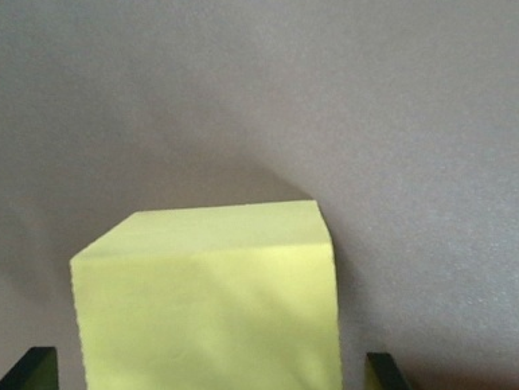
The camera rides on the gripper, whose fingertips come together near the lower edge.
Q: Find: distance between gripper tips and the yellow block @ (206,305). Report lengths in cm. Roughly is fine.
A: About 5 centimeters.
